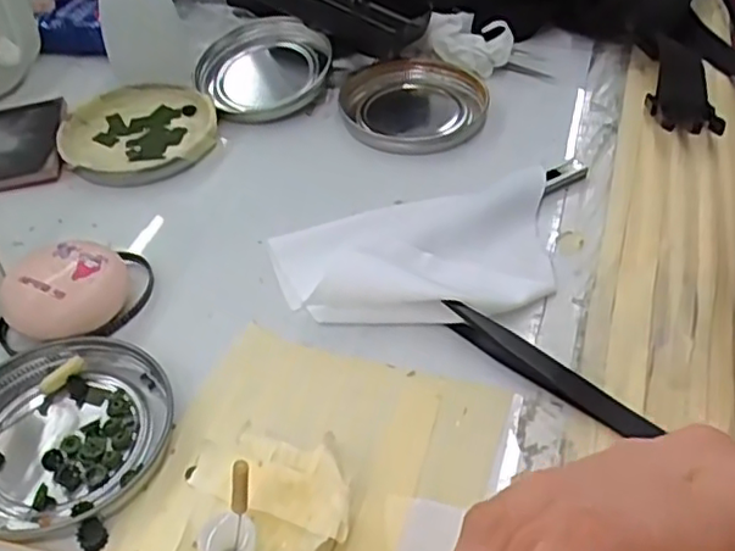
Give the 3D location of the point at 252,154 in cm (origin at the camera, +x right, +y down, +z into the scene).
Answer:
(-6.1, -6.4, 39.6)

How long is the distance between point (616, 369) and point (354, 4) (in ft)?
0.918

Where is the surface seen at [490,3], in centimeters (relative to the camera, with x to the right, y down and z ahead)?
(7.3, -16.3, 44.7)

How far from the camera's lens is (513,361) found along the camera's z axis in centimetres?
28.0

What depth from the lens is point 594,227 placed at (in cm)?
33.3

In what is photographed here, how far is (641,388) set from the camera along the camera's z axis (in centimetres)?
27.1

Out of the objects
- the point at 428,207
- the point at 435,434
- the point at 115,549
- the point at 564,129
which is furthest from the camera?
the point at 564,129

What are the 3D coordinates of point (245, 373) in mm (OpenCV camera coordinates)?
(-47, 38, 287)

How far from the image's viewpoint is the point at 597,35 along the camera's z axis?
0.448 metres

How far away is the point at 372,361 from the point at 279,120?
0.584 feet

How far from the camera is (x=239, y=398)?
27.8 cm

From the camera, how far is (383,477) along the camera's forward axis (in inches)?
9.96

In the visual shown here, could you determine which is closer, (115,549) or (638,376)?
(115,549)

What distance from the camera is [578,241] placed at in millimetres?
330

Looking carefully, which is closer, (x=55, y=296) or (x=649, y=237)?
(x=55, y=296)

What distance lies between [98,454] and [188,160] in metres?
0.164

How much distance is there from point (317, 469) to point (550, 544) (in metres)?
0.102

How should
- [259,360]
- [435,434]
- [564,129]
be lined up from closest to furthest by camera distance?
[435,434]
[259,360]
[564,129]

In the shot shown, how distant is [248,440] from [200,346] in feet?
0.256

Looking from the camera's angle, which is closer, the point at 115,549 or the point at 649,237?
the point at 115,549

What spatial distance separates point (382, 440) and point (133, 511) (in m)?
0.086

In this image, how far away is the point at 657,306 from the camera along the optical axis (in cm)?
29.5

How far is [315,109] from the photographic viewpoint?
41.5 centimetres
